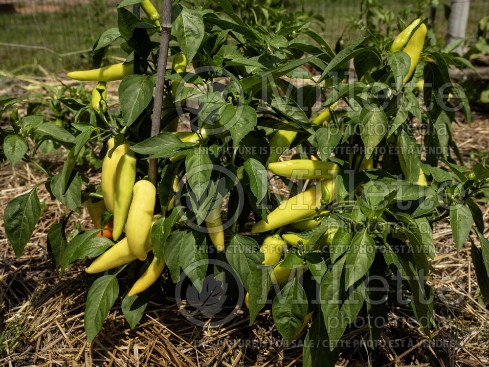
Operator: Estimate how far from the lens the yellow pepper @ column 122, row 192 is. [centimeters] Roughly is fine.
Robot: It's about 111 cm away.
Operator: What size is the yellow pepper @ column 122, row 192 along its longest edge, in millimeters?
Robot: Around 135 mm, longest side.
